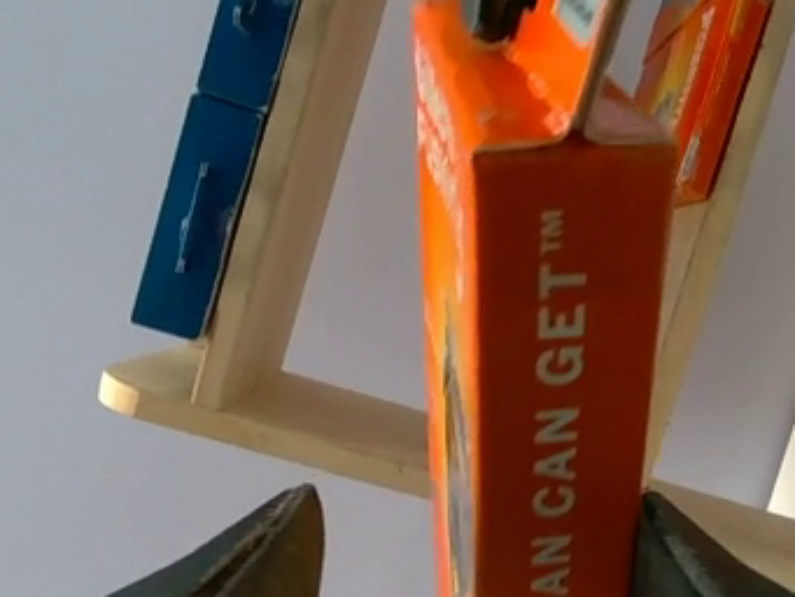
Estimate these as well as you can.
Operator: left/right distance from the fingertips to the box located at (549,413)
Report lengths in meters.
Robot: 0.010 m to the right
